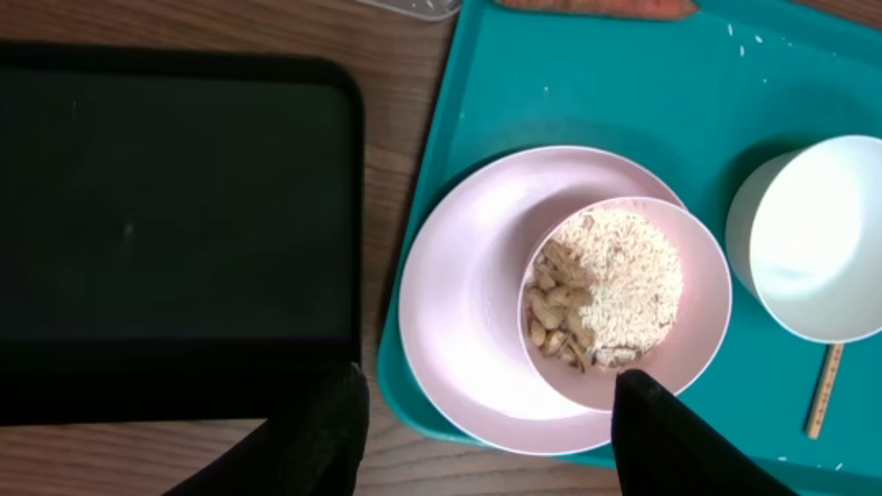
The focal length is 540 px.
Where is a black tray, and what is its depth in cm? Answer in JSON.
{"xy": [165, 165], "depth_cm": 29.1}
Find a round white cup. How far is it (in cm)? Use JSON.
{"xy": [831, 230], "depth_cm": 34.2}
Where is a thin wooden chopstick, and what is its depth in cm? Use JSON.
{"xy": [831, 363], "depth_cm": 35.8}
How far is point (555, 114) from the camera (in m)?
0.316
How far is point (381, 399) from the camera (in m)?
0.326
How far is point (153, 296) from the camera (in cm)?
29.9
